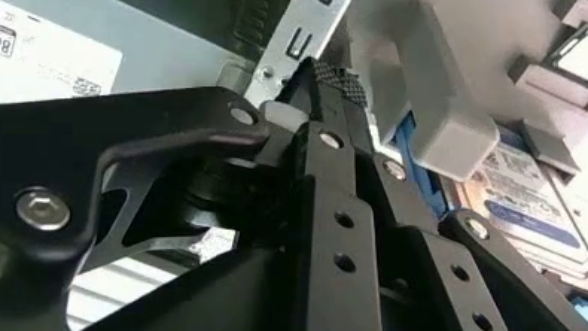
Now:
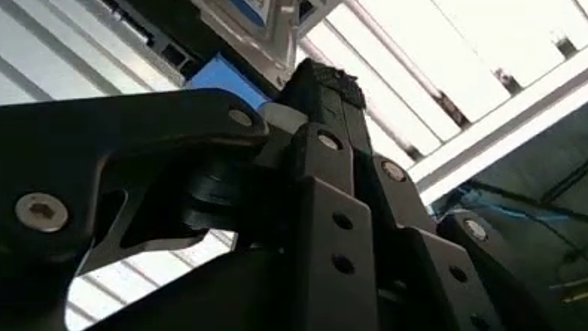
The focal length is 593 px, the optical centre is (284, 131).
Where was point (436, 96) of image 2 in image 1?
out of view
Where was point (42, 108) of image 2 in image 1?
on the gripper
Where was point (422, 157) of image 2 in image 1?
out of view
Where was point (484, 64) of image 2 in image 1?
out of view
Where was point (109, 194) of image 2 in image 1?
on the gripper
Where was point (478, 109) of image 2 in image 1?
out of view
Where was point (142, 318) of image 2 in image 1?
on the gripper
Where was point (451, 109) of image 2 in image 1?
out of view
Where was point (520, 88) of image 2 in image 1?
out of view
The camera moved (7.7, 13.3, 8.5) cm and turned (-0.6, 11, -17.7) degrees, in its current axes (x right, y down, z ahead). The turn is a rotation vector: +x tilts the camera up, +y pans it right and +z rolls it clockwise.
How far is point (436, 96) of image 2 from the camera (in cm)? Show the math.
Same point in image 1: out of view, so can't triangulate
Estimated depth: about 39.4 cm
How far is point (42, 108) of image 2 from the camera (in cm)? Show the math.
Same point in image 1: it moves with the camera, so can't triangulate
Estimated depth: about 8.9 cm
